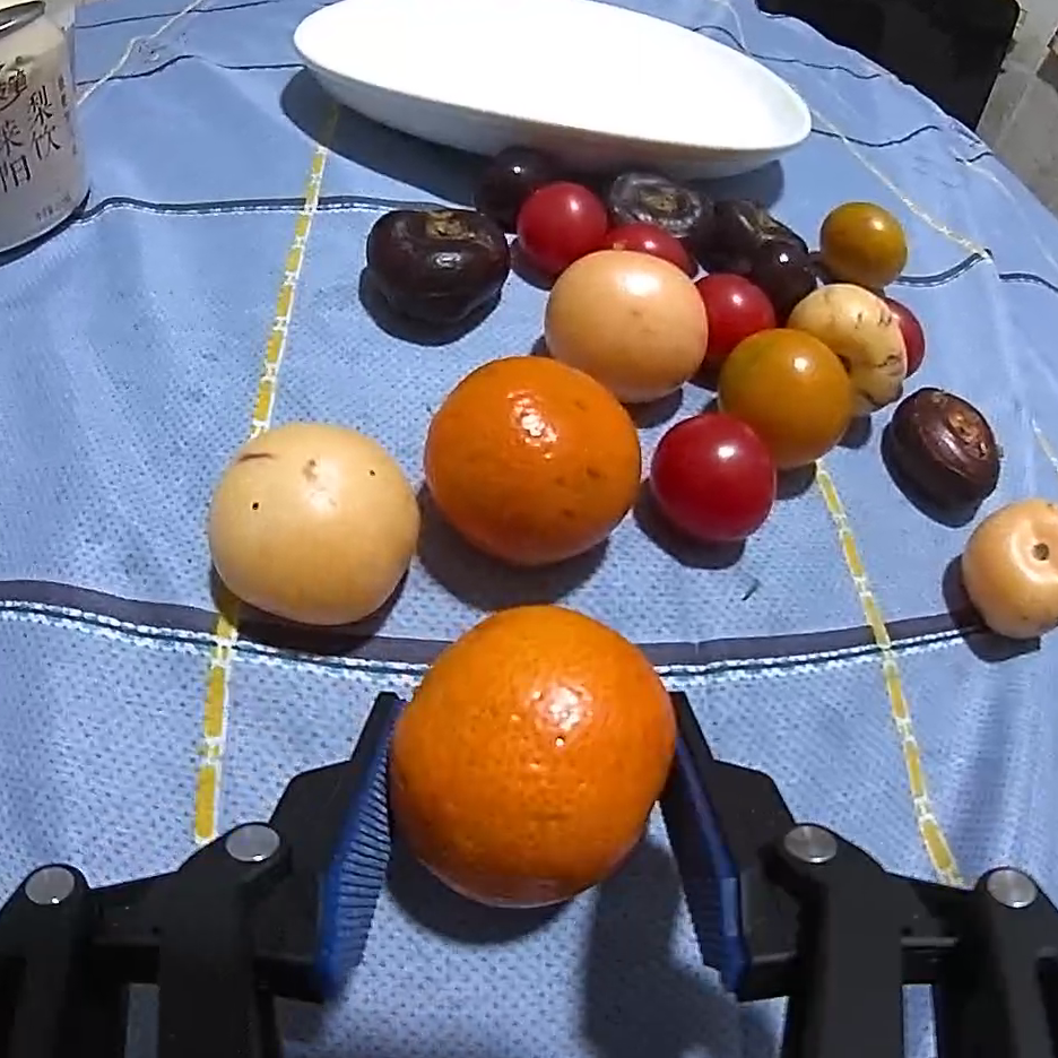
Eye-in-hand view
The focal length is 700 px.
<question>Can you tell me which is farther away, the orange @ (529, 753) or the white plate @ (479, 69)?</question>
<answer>It's the white plate.</answer>
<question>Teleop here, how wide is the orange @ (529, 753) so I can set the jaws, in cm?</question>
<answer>It measures about 3.7 centimeters.</answer>
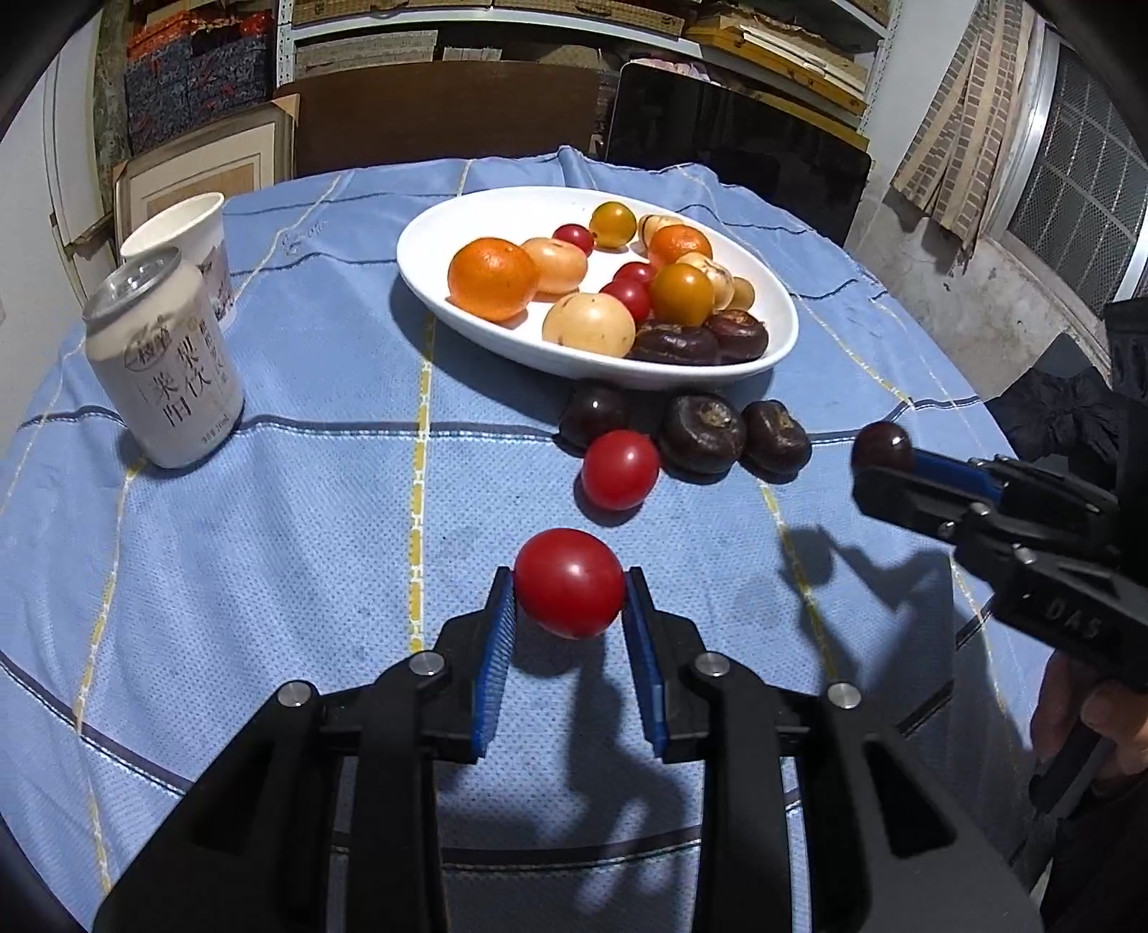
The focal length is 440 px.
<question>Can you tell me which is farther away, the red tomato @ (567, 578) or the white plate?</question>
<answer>It's the white plate.</answer>
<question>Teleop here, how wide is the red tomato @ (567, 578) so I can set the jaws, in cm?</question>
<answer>It measures about 3.0 centimeters.</answer>
